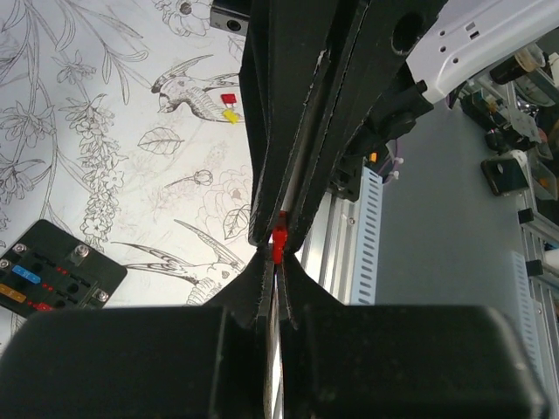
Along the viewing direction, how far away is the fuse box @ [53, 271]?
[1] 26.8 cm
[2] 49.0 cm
1
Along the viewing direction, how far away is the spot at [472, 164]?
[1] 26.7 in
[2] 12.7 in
1
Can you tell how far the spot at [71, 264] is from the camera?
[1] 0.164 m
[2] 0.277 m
2
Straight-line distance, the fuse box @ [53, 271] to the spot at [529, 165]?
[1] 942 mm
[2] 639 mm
1
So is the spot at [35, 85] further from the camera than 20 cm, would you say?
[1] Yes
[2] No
1
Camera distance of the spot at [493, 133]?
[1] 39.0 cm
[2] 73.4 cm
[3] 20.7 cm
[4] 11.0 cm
2
